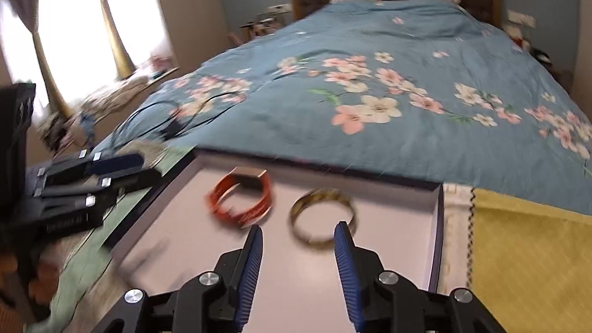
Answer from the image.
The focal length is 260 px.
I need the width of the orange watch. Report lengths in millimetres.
68 millimeters

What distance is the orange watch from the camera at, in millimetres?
266 millimeters

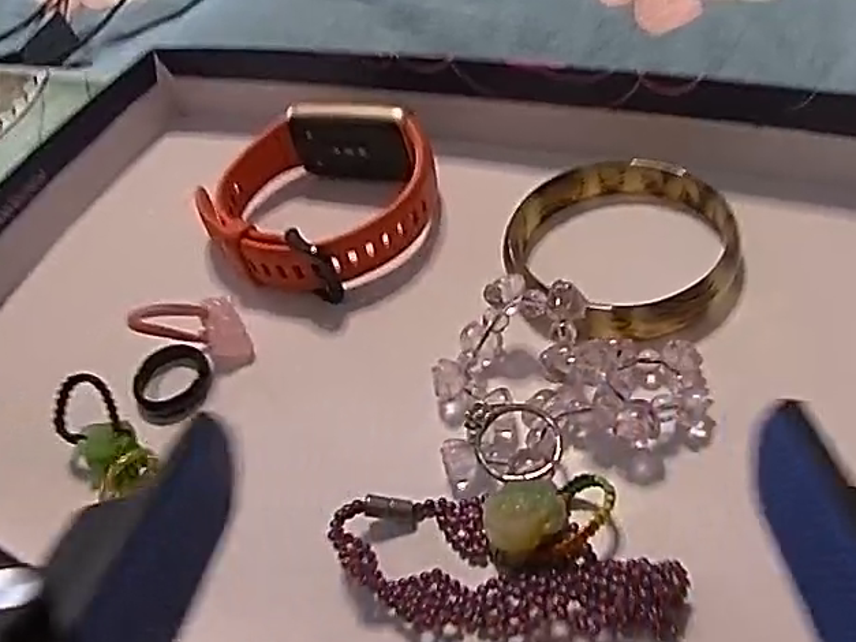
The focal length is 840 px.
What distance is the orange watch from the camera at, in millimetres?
257 millimeters

